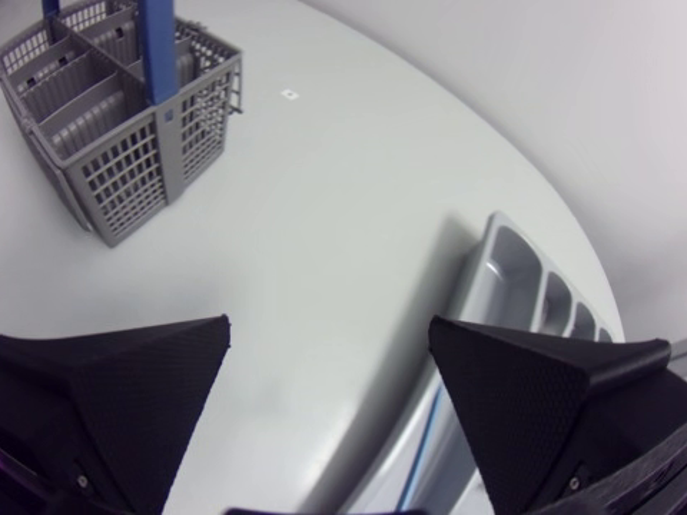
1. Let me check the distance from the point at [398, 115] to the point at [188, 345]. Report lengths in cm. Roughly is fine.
42 cm.
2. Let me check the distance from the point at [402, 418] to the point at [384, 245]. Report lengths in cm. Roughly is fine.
16 cm.
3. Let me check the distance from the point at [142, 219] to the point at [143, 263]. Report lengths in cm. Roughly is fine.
4 cm.
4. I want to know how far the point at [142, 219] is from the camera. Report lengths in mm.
226 mm.
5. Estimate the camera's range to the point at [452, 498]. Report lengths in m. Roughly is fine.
0.20 m.
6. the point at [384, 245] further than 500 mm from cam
No.
